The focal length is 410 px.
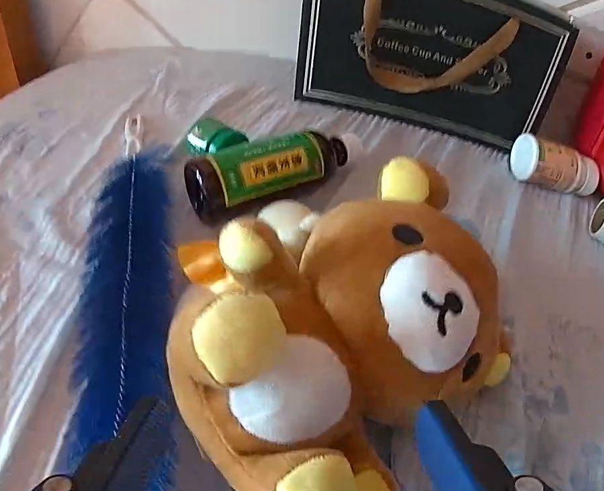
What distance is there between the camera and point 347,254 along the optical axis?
0.576ft

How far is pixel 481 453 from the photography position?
3.11 inches

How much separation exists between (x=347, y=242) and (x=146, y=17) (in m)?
0.534

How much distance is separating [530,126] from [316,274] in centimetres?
35.6

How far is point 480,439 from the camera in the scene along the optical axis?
0.678 feet

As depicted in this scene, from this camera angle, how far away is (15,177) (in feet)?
1.090

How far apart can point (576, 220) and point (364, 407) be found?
1.118ft

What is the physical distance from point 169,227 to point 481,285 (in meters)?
0.219

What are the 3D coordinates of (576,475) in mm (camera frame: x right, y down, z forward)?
(181, 141, 190)

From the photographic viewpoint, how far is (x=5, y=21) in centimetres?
42.1

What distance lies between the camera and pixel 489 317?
0.175 meters

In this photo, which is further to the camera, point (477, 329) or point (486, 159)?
point (486, 159)

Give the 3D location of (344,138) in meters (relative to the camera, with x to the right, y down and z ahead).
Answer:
(0.036, -0.090, 0.338)

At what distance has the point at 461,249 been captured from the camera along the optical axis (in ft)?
0.596

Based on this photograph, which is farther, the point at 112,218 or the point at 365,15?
the point at 365,15

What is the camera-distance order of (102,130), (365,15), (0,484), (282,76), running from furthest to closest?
1. (282,76)
2. (102,130)
3. (365,15)
4. (0,484)

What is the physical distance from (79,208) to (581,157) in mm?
491

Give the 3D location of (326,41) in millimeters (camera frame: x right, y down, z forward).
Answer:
(25, -209, 383)

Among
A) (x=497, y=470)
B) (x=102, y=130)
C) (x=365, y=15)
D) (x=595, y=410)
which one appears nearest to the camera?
(x=497, y=470)

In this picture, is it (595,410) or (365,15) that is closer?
(595,410)

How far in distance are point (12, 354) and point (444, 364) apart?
25.6 cm

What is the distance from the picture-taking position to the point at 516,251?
31.5cm

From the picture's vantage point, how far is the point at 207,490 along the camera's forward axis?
178 mm
